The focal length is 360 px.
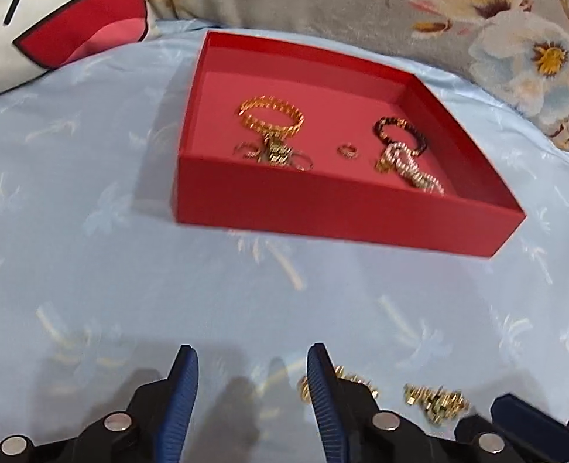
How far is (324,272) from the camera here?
20.1cm

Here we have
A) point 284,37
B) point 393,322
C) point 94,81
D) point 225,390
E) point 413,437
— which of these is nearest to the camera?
point 413,437

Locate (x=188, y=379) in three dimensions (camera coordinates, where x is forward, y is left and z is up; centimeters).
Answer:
(10.1, 2.9, -4.5)

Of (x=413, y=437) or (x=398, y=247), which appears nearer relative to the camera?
(x=413, y=437)

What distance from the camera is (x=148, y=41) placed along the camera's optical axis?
35.7 centimetres

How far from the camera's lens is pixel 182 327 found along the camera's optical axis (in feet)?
0.509

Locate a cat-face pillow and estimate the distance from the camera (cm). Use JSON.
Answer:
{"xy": [17, 8], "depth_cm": 22.8}

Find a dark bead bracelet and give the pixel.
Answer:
(400, 134)

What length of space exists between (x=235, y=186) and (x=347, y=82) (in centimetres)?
26.9

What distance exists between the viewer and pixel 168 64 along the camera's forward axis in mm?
347

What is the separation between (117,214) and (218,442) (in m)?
0.138

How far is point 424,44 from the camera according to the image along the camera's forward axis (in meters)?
0.450

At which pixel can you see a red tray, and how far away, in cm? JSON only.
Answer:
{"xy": [345, 216], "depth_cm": 20.8}

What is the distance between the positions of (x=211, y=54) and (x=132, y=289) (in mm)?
283

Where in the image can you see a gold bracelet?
[271,113]

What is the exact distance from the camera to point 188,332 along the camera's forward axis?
0.154 m

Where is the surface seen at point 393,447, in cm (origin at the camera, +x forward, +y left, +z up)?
(6.6, -2.5, -4.6)

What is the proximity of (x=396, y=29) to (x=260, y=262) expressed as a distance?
0.431 meters

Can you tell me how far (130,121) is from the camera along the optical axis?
26.7cm

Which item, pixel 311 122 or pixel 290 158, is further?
pixel 311 122

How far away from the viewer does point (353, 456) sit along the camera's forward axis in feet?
0.222
